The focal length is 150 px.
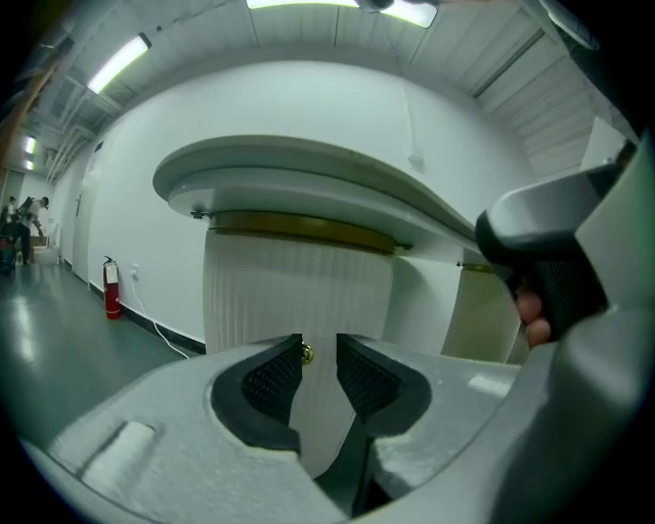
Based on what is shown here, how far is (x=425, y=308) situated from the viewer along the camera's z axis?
0.79 metres

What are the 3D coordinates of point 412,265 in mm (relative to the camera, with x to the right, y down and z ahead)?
(472, 28, 774)

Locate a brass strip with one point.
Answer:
(306, 234)

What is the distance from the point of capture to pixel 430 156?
726 millimetres

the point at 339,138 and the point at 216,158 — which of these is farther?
the point at 339,138

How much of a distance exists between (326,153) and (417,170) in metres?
0.93

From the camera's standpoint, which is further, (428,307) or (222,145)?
(428,307)

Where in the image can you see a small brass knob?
(306, 352)

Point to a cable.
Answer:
[162,336]

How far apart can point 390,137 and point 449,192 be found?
1.577 feet

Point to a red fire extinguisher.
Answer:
(112, 289)

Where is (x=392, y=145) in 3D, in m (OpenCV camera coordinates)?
(0.374, -0.649, 0.715)

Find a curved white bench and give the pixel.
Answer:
(306, 173)

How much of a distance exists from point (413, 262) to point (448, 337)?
411 mm

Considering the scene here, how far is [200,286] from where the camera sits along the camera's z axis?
705 millimetres

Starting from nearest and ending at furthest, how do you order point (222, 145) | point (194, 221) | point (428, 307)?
point (222, 145) → point (194, 221) → point (428, 307)

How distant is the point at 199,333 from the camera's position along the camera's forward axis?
713 mm

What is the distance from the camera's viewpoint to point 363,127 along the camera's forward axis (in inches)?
27.76

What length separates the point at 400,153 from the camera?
28.24 inches

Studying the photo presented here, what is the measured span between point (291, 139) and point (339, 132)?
0.88 m

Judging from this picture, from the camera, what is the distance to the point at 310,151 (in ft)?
0.29

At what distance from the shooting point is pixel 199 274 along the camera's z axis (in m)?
0.70
